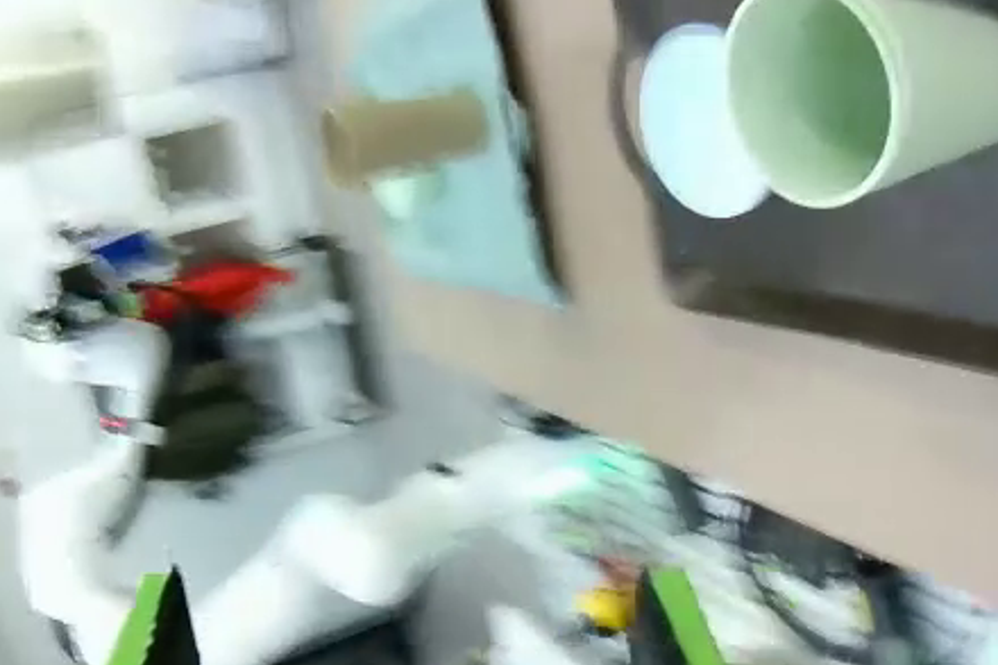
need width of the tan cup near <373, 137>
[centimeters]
About 6.8 cm

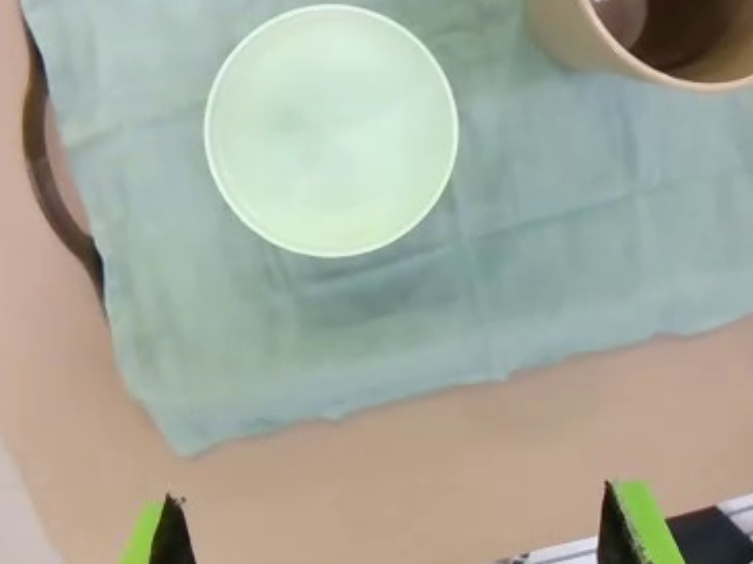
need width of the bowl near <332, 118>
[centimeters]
About 11.9 cm

